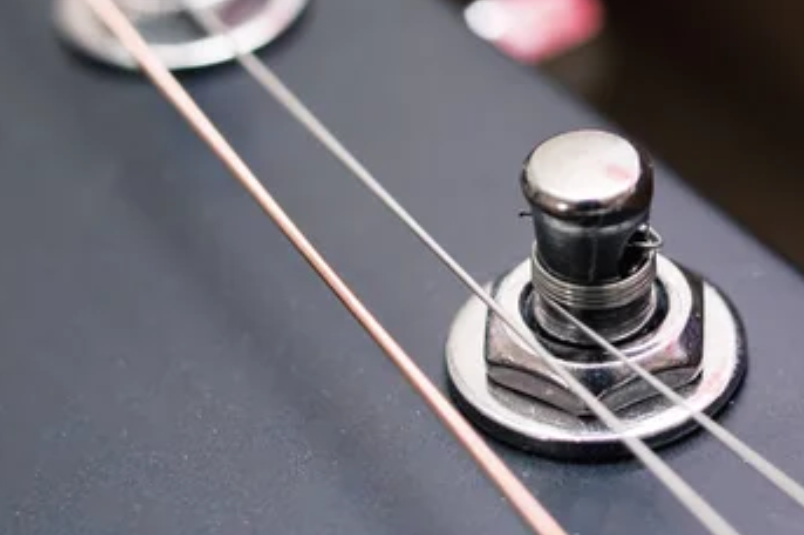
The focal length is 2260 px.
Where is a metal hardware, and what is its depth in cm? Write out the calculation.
Location: (601, 296)
Edges: (584, 458), (603, 132)
Size in pixels = sqrt((603 - 584)**2 + (458 - 132)**2) = 327 px
Actual size ~ 1.4 cm
Distance from the camera = focal length * actual size / size in pixels = 2260 * 1.4 / 327 = 9.7 cm
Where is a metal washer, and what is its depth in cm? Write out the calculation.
Location: (587, 428)
Edges: (455, 400), (741, 381)
Size in pixels = sqrt((741 - 455)**2 + (400 - 381)**2) = 287 px
Actual size ~ 1.3 cm
Distance from the camera = focal length * actual size / size in pixels = 2260 * 1.3 / 287 = 10.2 cm
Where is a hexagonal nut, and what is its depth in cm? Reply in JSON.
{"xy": [598, 364], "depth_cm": 10.0}
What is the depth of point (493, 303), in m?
0.10
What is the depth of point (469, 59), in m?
0.12
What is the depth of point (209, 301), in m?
0.11
